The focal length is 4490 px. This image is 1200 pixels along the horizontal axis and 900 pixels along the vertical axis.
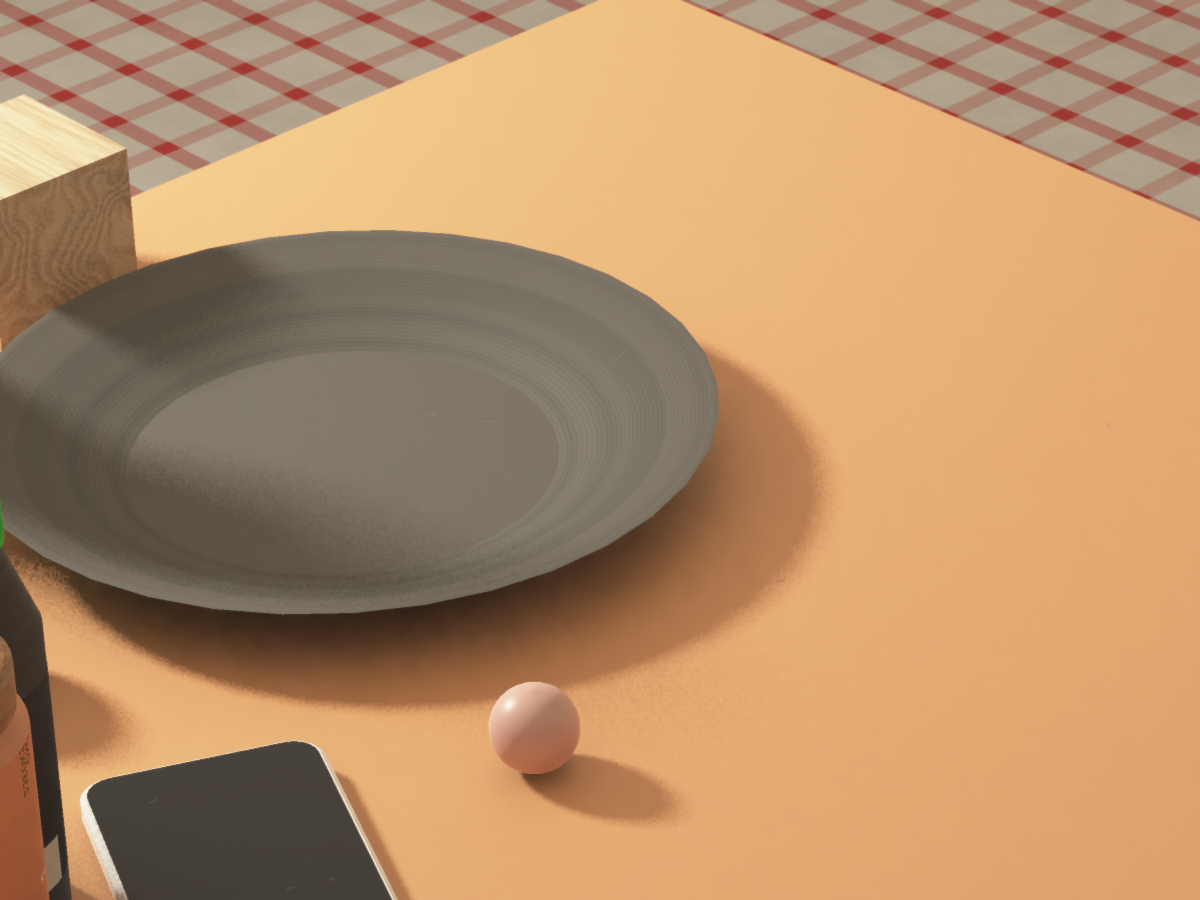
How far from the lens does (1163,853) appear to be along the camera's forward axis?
1.23 m

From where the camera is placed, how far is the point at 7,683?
43.26 inches

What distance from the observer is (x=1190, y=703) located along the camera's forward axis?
4.253ft

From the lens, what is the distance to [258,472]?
1.41m

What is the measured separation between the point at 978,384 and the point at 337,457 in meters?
0.21

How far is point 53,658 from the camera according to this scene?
1332mm

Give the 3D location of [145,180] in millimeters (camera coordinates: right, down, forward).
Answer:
(-306, -181, 3020)

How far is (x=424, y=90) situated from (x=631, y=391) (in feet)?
0.85

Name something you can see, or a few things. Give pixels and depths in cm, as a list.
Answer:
- plate (346, 421): 143.9 cm

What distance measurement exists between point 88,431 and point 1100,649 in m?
0.33

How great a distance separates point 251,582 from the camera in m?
1.35

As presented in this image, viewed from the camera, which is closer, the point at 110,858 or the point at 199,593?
the point at 110,858

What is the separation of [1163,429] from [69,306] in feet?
1.18

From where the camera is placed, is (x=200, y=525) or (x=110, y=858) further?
(x=200, y=525)

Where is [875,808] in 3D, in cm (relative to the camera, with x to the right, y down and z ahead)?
(7.7, 10.0, 125.6)

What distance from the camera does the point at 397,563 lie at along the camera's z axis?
53.73 inches

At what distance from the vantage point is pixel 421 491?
4.595 ft

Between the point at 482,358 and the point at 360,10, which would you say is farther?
the point at 360,10
